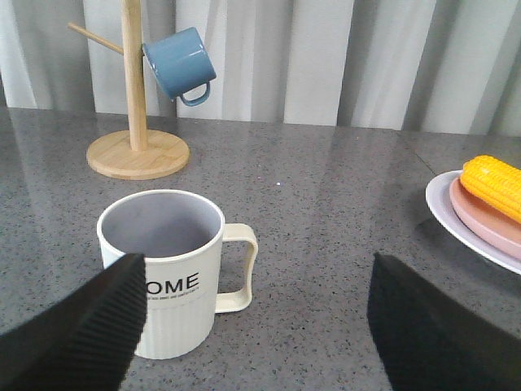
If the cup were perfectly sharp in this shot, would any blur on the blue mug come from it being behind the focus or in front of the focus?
Behind the focus
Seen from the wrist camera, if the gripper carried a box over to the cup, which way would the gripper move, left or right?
Left
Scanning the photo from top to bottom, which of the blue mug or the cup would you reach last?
The cup
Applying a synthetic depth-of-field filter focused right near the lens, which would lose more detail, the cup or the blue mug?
The blue mug
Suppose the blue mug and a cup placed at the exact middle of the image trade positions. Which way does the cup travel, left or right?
Left
